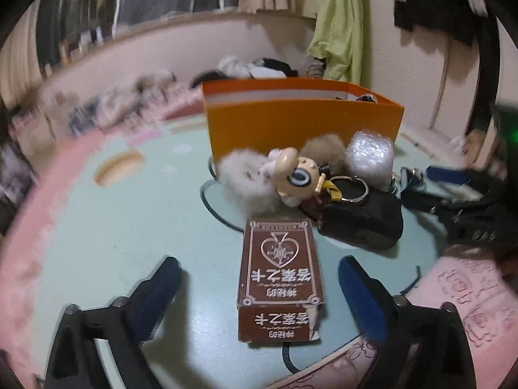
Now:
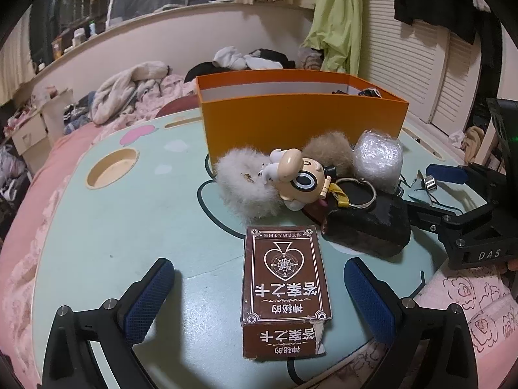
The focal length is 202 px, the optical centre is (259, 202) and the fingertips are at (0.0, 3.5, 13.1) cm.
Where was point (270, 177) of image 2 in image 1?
[268, 175]
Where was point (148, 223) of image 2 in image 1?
[153, 220]
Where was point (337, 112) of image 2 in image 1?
[335, 117]
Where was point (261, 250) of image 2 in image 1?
[258, 239]
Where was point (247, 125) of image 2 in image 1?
[248, 130]
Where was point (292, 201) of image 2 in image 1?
[288, 196]
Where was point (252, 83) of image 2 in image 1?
[255, 91]
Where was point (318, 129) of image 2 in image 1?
[316, 132]
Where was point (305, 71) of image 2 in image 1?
[306, 79]
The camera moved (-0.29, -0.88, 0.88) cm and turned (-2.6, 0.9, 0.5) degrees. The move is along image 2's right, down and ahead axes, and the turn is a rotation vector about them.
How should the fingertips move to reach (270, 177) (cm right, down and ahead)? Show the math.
Same point in image 1: (268, 175)
Lens distortion: too large to triangulate
Estimated depth ~ 11.8 cm
Right of the camera = (x - centre x) * depth / focal length = (270 - 259) * 11.8 / 202 = 0.6 cm
Down from the camera = (y - centre y) * depth / focal length = (177 - 202) * 11.8 / 202 = -1.5 cm
From the fingertips = (right, down, depth) - fingertips = (0.6, -1.5, 11.8) - (0.0, 3.5, 13.1) = (0.6, -5.0, -1.3) cm
Would the fingertips close on that exact spot? no
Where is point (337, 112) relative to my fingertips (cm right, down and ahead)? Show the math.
Same point in image 1: (335, 117)
Lens distortion: too large to triangulate
Estimated depth ~ 15.0 cm
Right of the camera ~ 6.6 cm
Down from the camera ~ -7.6 cm
From the fingertips = (right, down, depth) - fingertips = (6.6, -7.6, 15.0) - (0.0, 3.5, 13.1) = (6.6, -11.1, 1.9) cm
Would the fingertips close on that exact spot? no
